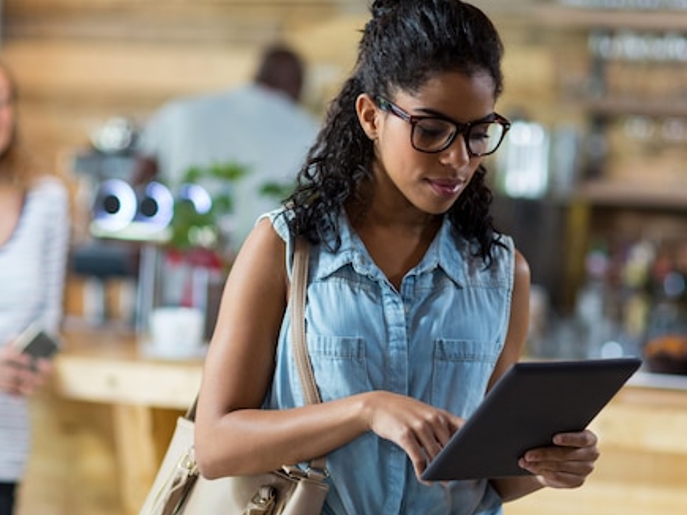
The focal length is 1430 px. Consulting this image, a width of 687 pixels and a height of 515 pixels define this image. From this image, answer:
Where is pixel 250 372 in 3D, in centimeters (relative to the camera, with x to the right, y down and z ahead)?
(-12, 14, 179)

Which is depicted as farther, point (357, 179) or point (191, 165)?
point (191, 165)

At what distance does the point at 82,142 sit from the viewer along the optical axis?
6.75m

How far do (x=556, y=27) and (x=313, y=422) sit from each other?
437 centimetres

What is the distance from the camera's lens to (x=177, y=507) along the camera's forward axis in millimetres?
1892

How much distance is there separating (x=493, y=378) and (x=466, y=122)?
394 mm

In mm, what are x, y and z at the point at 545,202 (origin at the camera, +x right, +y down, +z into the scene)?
(774, -209, 5455)

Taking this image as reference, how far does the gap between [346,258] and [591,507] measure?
1.62 meters

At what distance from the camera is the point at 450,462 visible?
1.60 m

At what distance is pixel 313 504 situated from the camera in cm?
174

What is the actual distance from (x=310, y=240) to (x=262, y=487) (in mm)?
316

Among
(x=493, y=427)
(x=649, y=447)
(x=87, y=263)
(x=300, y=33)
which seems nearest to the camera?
(x=493, y=427)

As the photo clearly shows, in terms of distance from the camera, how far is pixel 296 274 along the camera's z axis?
1.80 metres

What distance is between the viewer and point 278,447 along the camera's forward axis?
5.67ft

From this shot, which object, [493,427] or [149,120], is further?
[149,120]

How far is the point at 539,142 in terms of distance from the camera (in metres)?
5.45

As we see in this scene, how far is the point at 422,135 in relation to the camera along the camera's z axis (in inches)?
68.5

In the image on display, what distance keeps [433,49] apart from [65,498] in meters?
2.34

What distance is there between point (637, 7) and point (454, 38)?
385 centimetres

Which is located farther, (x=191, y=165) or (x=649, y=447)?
(x=191, y=165)

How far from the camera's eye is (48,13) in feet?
22.5

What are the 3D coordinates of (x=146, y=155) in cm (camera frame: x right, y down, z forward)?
(-68, -35, 496)

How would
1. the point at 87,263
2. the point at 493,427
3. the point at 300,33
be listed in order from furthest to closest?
the point at 300,33 > the point at 87,263 > the point at 493,427
